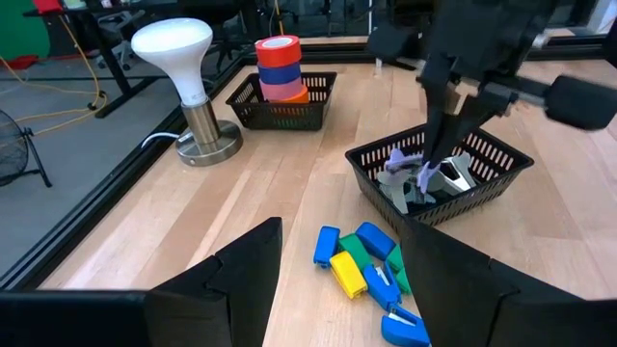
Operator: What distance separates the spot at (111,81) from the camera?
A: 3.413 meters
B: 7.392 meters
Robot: A
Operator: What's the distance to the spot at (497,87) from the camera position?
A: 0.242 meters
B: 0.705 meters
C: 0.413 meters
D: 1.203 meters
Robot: A
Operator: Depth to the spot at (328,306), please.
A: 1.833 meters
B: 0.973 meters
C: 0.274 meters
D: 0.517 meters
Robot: C
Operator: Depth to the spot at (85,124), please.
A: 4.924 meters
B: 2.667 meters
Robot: B
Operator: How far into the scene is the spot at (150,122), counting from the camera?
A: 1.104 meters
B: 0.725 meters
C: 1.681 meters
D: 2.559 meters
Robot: D
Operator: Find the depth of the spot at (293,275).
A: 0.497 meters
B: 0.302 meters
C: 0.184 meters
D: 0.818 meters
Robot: B
